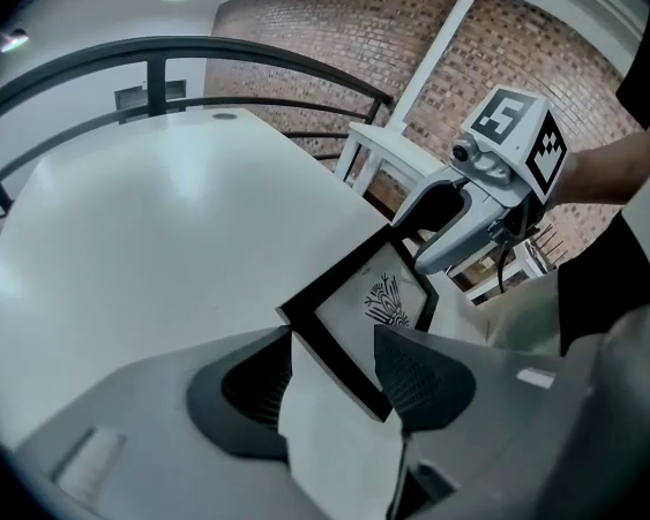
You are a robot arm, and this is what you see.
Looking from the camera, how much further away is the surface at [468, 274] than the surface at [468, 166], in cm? Roughly 124.5 cm
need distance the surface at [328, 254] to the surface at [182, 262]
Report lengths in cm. Roughly 14.8 cm
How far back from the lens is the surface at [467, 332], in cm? Roughly 18.8 cm
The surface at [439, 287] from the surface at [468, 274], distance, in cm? Roughly 165.9 cm
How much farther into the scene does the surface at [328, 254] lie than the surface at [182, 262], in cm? Roughly 5.8 cm
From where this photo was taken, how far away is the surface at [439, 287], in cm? Roughly 21.9 cm
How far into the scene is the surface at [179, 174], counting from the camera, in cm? Roughly 19.1 cm
